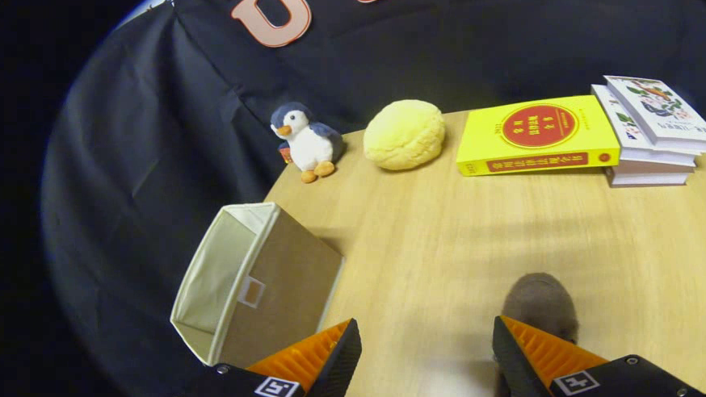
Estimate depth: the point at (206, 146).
936 mm
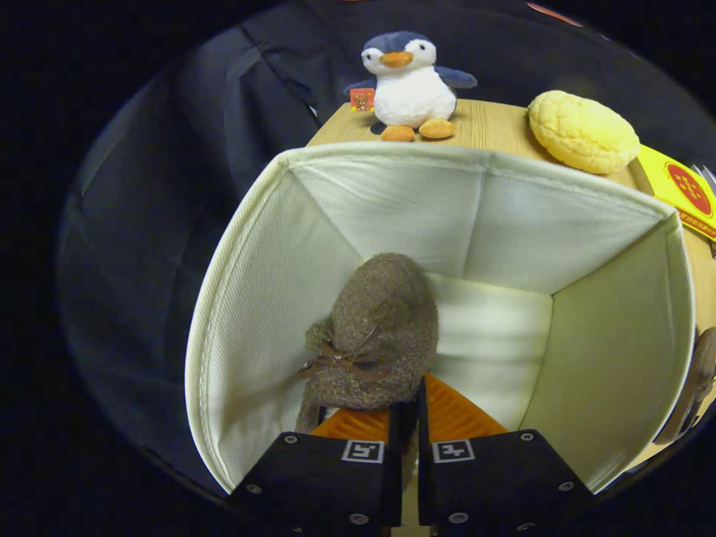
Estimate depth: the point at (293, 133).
622 mm
